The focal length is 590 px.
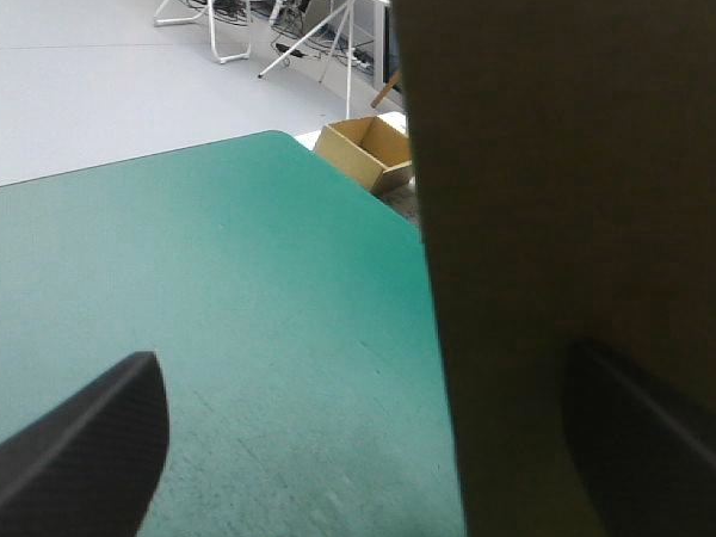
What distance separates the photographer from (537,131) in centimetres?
9.8

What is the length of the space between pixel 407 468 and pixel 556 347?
434mm

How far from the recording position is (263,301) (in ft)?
2.01

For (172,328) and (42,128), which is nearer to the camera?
(172,328)

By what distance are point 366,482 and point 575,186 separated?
43.4 centimetres

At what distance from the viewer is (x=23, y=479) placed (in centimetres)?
7.6

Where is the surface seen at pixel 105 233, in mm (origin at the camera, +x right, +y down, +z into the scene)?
(-250, -35, 589)

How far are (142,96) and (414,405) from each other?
2.67 m

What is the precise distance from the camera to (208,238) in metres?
0.66

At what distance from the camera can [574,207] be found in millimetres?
104

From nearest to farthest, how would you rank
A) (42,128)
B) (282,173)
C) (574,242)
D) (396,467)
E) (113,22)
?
(574,242) < (396,467) < (282,173) < (42,128) < (113,22)

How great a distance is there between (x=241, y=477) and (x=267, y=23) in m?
4.71

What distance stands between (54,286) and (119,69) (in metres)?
2.79

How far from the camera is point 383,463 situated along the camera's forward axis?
1.690ft

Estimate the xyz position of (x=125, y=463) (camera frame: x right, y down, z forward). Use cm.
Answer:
(-3.9, 3.3, 10.3)

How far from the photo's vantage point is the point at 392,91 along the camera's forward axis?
15.016 ft

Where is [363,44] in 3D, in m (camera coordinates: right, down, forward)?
(0.042, -1.757, 4.544)

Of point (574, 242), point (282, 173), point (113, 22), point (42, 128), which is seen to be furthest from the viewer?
point (113, 22)

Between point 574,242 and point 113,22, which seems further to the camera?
point 113,22

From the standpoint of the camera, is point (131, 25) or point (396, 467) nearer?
point (396, 467)

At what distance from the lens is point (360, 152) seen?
4.419 ft

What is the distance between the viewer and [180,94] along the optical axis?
301.1cm

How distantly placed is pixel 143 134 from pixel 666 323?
2.69m
